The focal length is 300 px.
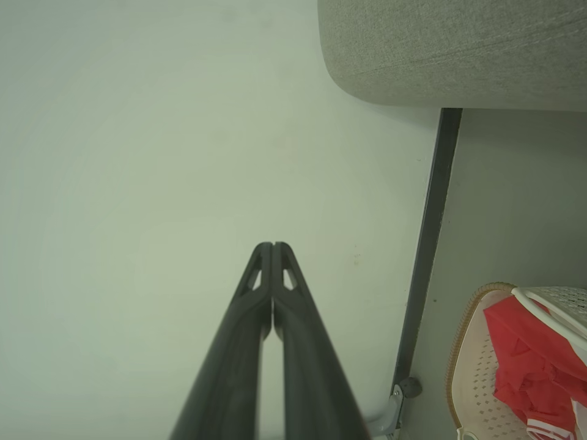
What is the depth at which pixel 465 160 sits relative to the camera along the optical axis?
0.656 metres

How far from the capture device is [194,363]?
0.766 metres

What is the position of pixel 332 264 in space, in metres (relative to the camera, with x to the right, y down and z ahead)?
(0.096, 0.110, 0.742)

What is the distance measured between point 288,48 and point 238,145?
19.1cm

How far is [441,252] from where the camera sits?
75.4cm

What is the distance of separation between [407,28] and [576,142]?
377mm

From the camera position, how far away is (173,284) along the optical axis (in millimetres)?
673

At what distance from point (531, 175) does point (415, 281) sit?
1.253 ft

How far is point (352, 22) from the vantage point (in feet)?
1.078

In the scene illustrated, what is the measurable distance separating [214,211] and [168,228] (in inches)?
4.05

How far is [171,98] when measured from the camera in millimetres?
537

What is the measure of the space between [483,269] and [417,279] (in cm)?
19.6

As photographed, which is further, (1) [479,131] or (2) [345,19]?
(1) [479,131]

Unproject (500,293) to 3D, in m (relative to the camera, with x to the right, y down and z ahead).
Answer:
(0.289, 0.102, 0.413)

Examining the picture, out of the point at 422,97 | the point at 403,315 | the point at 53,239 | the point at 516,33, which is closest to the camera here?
the point at 516,33

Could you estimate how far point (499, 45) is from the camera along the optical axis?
0.588ft

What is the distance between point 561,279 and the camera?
0.465 meters

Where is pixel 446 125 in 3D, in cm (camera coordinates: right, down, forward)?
(32.1, -19.9, 65.3)

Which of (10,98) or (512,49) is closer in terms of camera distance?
(512,49)

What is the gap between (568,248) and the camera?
0.453 m

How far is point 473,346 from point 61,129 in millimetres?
798

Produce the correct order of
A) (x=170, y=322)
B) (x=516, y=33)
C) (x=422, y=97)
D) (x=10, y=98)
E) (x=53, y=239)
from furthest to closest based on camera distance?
(x=170, y=322) → (x=53, y=239) → (x=10, y=98) → (x=422, y=97) → (x=516, y=33)

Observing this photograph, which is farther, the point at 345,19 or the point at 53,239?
the point at 53,239
